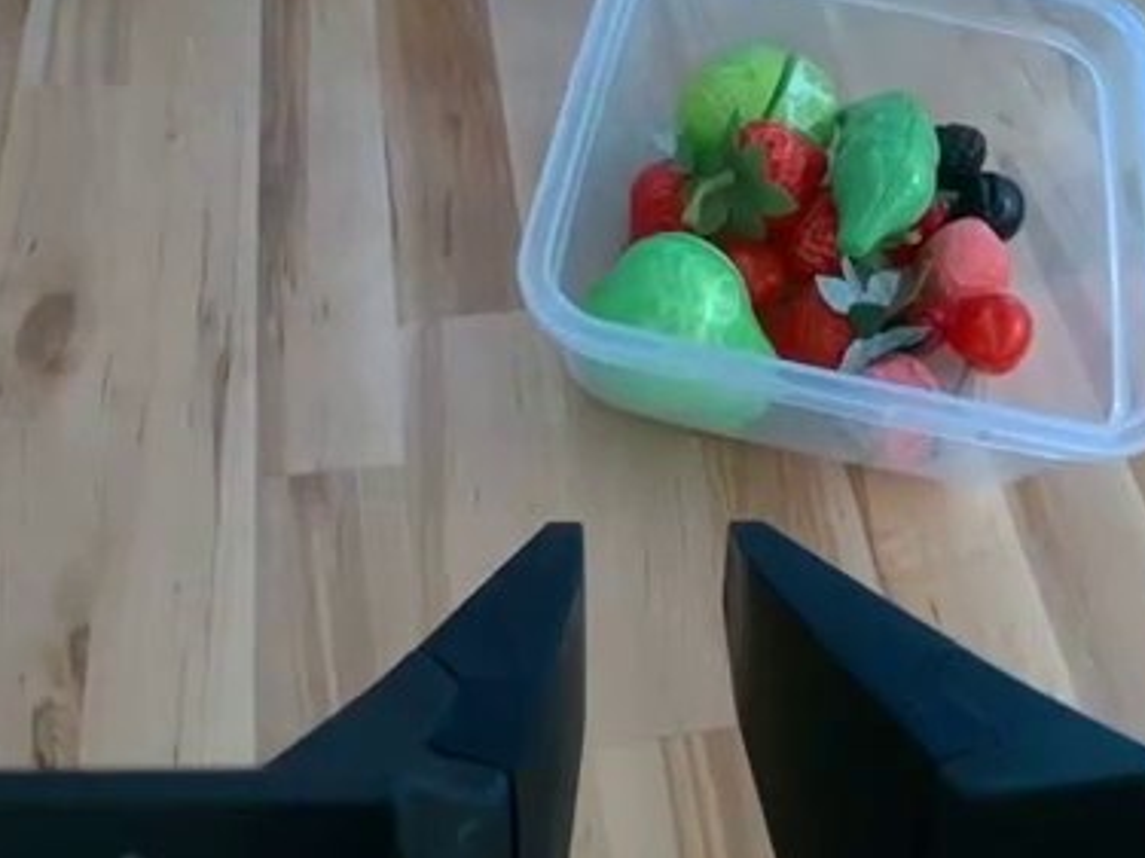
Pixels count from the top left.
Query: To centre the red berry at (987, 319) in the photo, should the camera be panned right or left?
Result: right
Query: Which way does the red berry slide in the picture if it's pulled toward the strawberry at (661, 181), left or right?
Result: left
